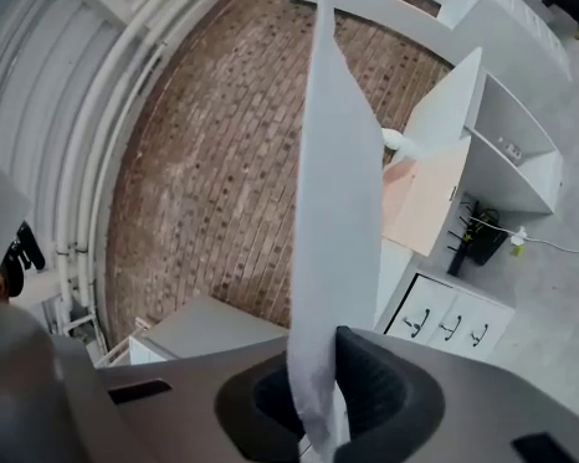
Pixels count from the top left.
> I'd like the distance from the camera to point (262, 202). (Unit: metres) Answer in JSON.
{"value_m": 1.185}
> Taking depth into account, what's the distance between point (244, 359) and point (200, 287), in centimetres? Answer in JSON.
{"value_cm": 142.4}
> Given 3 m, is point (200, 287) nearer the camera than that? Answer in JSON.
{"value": true}
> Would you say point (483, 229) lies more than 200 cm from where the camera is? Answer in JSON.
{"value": false}
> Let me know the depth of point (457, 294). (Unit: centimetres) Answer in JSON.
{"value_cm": 50.1}
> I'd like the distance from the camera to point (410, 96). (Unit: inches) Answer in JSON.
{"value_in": 37.8}
